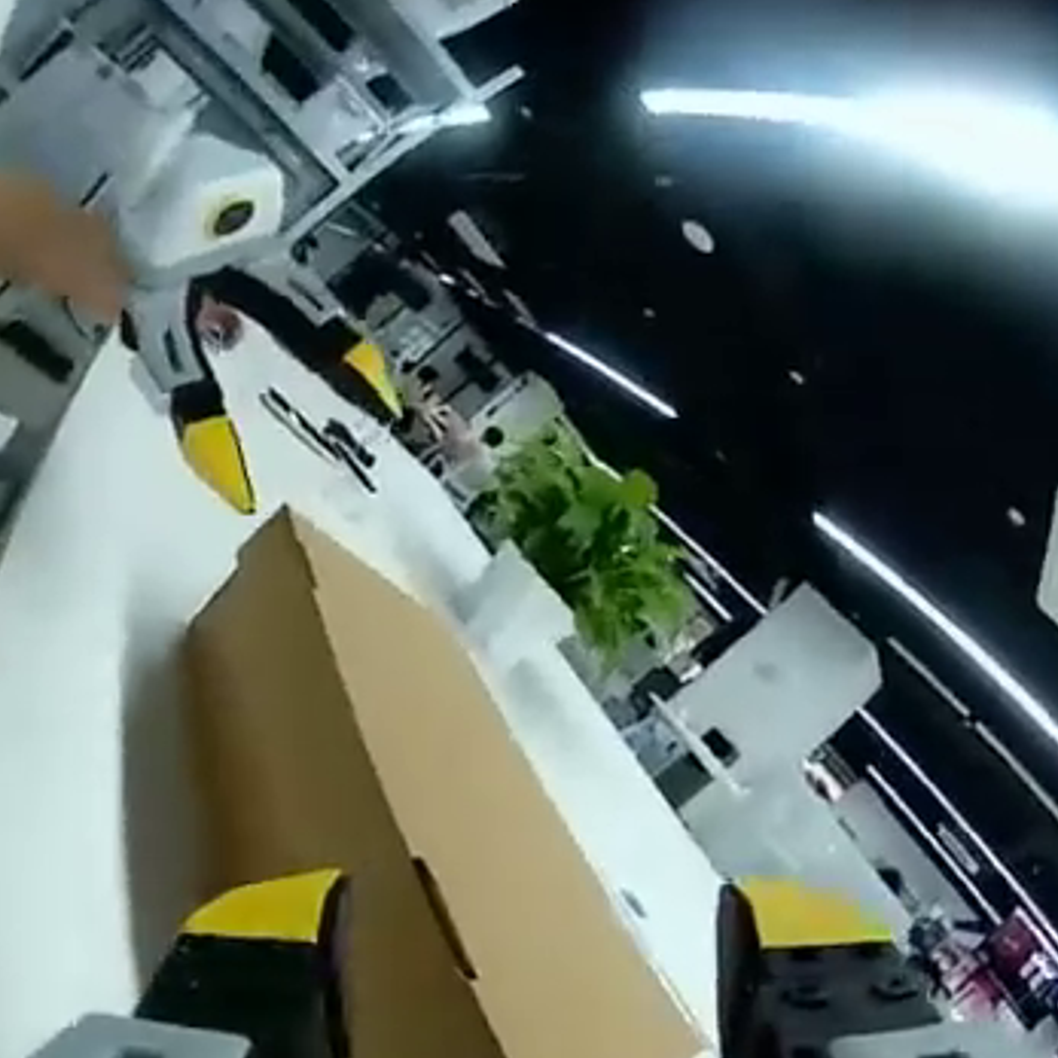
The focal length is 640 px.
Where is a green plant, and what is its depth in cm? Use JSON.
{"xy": [580, 519], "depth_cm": 83.2}
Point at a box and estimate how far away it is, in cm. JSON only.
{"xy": [352, 739], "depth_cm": 21.1}
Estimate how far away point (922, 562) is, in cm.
332.8
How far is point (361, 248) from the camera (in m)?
5.420
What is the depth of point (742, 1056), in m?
0.070
